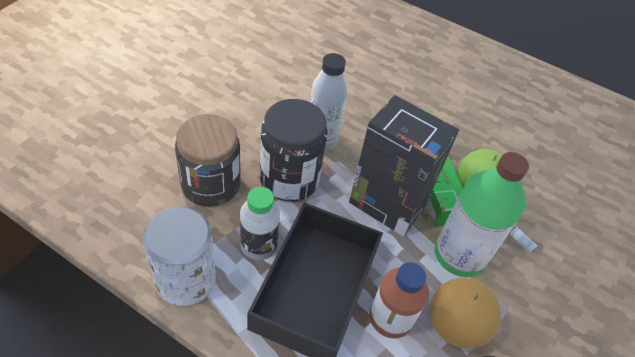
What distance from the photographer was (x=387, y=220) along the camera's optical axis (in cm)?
76.2

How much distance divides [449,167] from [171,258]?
1.338 feet

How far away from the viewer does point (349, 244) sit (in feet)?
2.445

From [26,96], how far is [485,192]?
0.683 m

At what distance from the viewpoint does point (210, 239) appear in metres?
0.610

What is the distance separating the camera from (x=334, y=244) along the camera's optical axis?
2.438 feet

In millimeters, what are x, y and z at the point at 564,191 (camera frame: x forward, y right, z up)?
(841, 358, -18)

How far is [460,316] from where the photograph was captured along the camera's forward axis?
63.1 centimetres

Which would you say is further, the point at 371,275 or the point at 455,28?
the point at 455,28

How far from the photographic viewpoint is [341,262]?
0.728m

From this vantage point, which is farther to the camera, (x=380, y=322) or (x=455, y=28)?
(x=455, y=28)

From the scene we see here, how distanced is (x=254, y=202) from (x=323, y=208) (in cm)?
15.6

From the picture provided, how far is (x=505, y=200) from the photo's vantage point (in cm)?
62.2

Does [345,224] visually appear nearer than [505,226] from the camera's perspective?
No

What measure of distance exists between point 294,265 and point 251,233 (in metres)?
0.081

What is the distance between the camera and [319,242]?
742 millimetres

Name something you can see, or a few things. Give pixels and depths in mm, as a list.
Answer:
- battery (523, 239): 767 mm
- bottle (259, 224): 659 mm
- box (400, 164): 673 mm
- jar (292, 149): 690 mm

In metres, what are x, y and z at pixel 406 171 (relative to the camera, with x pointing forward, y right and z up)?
(0.674, 0.105, 0.008)
